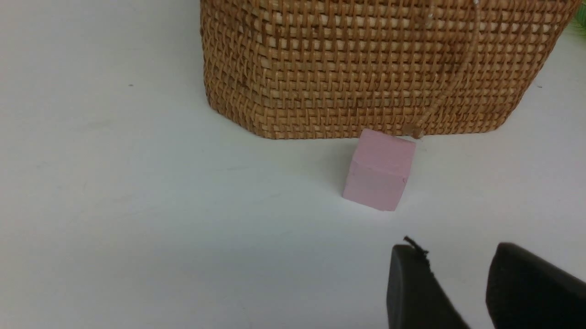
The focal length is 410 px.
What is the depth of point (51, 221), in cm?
23.7
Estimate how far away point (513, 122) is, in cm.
34.7
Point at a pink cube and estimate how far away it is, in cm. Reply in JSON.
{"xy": [377, 171], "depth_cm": 24.4}
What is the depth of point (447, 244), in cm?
25.2
